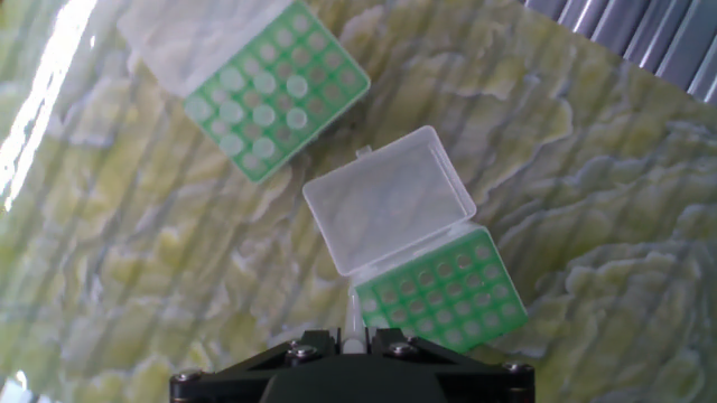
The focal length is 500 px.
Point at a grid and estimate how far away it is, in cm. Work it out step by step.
Pixel: (292, 80)
Edges: (219, 146), (336, 40)
Size in the image = √((336 - 219)² + (146 - 40)²) = 158 px
Real size ≈ 11.9 cm
Distance = focal length · real size / size in the image = 500 · 11.9 / 158 = 37.7 cm
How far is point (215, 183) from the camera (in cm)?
52.5
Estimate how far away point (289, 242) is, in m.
0.535
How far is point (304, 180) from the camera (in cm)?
52.7
